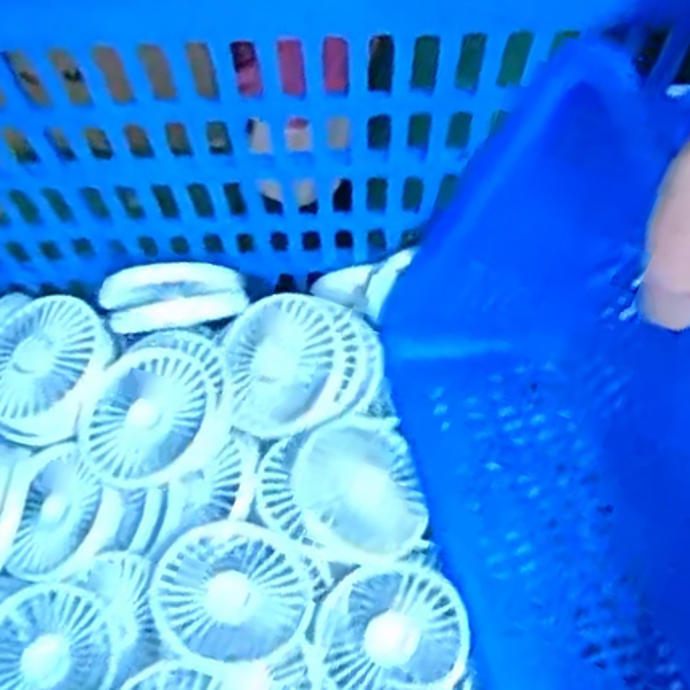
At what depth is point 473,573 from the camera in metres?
0.607

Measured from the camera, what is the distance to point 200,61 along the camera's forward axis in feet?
1.454

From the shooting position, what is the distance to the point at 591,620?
59.4cm

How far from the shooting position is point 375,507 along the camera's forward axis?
612 mm

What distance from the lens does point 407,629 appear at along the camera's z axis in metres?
0.587

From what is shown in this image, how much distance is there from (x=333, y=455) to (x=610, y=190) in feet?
0.718

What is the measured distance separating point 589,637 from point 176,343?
0.983 ft

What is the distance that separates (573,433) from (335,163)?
22.7cm

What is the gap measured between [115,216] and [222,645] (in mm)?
244

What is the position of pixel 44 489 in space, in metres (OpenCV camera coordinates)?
(-0.185, 0.089, 0.633)

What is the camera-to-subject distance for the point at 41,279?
642 mm

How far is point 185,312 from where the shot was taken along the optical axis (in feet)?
2.078

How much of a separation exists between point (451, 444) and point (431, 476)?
0.024 metres

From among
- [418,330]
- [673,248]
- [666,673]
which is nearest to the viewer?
[673,248]

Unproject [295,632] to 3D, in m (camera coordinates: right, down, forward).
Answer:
(-0.028, 0.161, 0.574)

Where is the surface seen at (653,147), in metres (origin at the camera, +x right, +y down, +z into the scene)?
(0.145, -0.093, 0.491)

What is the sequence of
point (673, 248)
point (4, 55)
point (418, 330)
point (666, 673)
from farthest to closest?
point (418, 330) → point (666, 673) → point (4, 55) → point (673, 248)

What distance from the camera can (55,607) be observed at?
1.980 ft

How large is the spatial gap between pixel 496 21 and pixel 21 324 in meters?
0.368

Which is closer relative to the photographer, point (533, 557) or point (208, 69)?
point (208, 69)

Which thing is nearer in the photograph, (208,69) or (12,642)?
(208,69)

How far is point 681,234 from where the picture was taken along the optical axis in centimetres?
34.4

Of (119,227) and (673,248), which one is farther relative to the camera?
(119,227)
